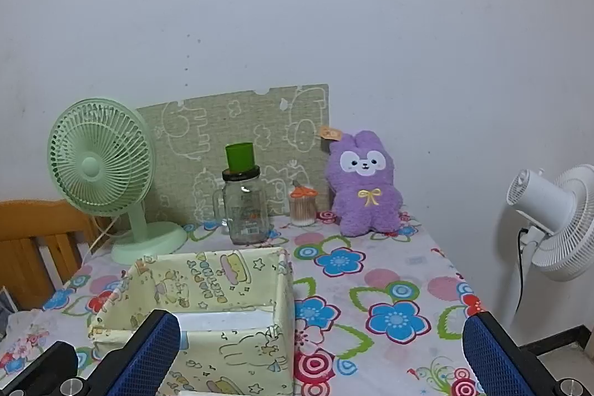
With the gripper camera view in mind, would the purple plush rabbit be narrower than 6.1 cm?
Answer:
Nope
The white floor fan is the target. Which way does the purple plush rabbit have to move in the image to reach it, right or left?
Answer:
right
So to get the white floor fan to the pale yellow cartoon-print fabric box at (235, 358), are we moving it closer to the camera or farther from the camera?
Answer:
closer
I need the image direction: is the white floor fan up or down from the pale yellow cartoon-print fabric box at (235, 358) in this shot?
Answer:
up
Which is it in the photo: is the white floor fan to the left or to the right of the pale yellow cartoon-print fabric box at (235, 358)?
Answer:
right
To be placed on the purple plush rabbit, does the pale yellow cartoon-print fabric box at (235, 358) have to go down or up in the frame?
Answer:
up
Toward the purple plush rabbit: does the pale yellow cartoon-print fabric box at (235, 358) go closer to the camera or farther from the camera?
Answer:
farther
